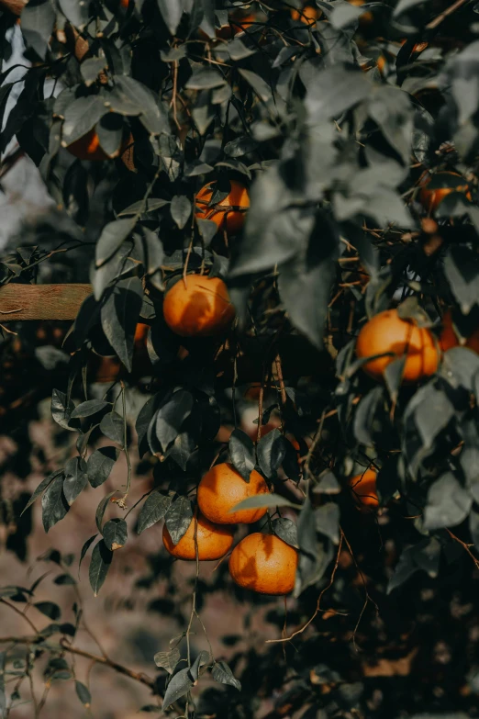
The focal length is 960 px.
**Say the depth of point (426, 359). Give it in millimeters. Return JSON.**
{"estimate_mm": 810}

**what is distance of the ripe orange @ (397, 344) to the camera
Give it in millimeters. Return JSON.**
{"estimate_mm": 799}

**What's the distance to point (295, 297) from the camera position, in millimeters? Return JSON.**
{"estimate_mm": 697}

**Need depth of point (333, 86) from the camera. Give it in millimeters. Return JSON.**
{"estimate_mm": 708}

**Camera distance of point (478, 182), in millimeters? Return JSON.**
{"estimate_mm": 833}

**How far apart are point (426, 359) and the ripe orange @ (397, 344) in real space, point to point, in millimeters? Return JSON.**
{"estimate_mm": 30}

